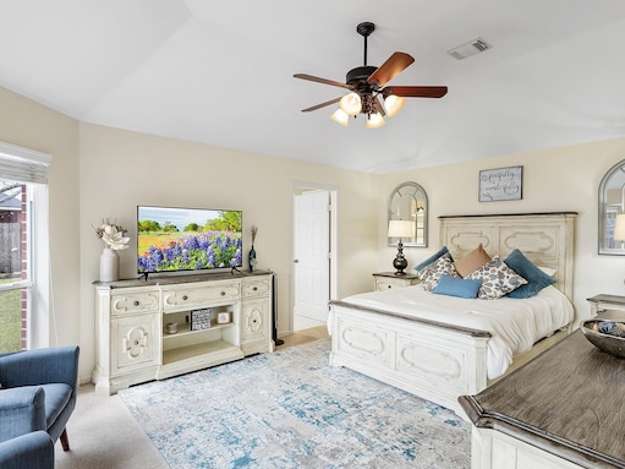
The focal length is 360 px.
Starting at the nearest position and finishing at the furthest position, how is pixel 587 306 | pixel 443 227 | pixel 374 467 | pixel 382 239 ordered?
pixel 374 467 < pixel 587 306 < pixel 443 227 < pixel 382 239

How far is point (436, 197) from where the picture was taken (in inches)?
199

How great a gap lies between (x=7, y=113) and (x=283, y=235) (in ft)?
9.46

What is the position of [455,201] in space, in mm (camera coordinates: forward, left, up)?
(4859, -1942, 446)

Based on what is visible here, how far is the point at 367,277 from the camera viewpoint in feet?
18.7

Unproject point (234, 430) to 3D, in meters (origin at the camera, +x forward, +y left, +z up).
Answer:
(2.46, 0.54, -1.35)

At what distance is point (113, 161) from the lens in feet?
11.0

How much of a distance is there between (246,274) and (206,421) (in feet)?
5.25

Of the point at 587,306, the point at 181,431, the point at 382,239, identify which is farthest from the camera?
the point at 382,239

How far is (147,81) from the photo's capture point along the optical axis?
9.51 feet

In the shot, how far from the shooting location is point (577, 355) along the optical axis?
56.2 inches

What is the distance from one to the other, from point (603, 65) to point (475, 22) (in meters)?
1.29

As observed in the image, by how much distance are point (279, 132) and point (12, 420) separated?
10.8 ft

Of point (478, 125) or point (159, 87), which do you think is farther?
point (478, 125)

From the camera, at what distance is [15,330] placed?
109 inches

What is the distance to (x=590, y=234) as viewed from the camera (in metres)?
3.79

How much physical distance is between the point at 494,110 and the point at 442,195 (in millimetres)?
1504

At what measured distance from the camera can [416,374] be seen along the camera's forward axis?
116 inches

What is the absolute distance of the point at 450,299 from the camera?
349 cm

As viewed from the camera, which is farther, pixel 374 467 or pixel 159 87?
pixel 159 87

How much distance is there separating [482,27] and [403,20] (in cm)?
57

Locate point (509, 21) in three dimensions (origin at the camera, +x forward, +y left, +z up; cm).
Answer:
(238, -130, 141)

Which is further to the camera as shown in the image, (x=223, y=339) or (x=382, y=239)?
(x=382, y=239)
